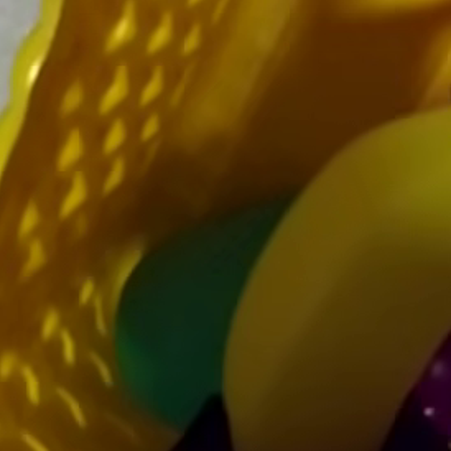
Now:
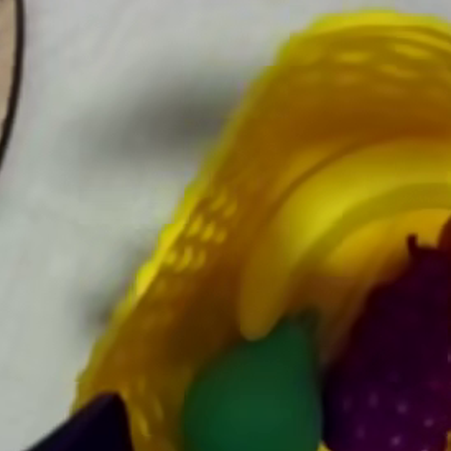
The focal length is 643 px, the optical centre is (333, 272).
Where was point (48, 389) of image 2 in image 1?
out of view
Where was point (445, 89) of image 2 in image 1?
out of view
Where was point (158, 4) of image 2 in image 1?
out of view
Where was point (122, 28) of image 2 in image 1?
out of view
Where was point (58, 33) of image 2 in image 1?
out of view
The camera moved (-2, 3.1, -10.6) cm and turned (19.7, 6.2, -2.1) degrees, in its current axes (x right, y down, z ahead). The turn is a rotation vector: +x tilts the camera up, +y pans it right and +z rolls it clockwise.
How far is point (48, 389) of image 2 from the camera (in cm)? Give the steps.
Match in image 1: out of view, so can't triangulate
Depth by eye: about 28.8 cm
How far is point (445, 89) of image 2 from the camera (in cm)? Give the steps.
Match in image 1: out of view, so can't triangulate
Depth by eye: about 23.9 cm
